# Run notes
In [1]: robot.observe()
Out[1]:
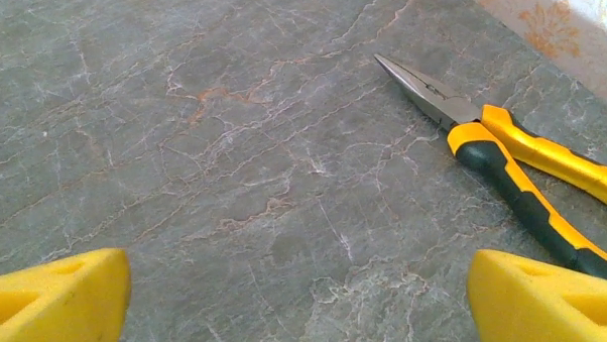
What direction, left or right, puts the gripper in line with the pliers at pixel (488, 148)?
right
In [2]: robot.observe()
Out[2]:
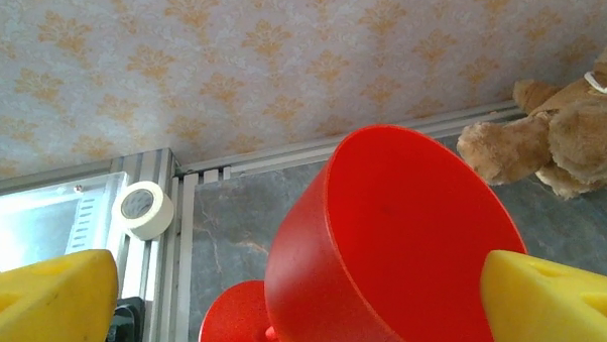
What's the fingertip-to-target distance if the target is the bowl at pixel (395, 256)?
98 millimetres
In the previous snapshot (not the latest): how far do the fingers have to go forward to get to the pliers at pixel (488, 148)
90 millimetres
